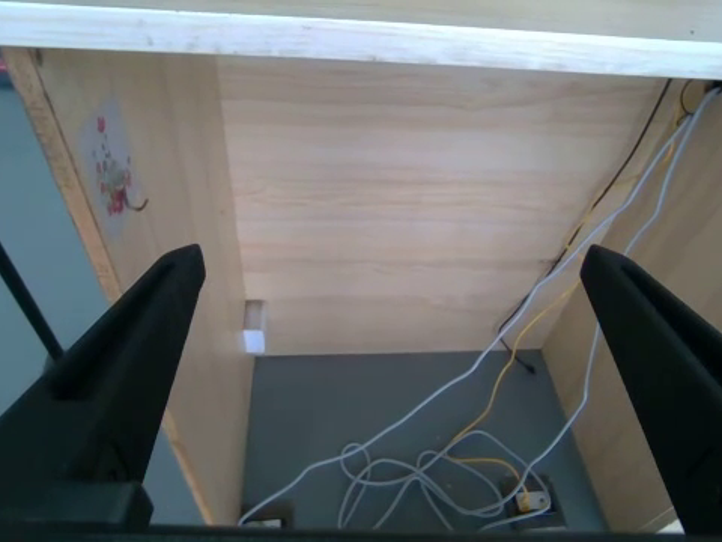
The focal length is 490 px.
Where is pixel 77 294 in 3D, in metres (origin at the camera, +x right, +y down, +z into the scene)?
(-0.660, 0.056, 1.180)

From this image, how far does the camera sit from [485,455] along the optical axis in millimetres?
1092

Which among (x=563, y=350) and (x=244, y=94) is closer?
(x=244, y=94)

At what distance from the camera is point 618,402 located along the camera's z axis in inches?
39.20

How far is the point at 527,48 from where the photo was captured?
22.9 centimetres

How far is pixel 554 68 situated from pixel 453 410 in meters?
1.01

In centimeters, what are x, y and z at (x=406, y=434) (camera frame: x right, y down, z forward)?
(10.1, 36.0, 110.5)

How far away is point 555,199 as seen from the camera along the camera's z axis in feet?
3.12

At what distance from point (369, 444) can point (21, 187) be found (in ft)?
3.85

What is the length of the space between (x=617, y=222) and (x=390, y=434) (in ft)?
2.08

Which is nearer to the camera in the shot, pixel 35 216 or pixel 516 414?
pixel 516 414

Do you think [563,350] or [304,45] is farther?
[563,350]

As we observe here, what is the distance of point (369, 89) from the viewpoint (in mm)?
766

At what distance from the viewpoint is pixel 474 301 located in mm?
1135

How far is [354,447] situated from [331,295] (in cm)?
32.7

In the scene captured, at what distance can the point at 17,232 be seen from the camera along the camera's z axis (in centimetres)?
127.6

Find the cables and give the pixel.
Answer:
[436, 467]

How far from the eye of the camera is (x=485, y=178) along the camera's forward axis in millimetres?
901
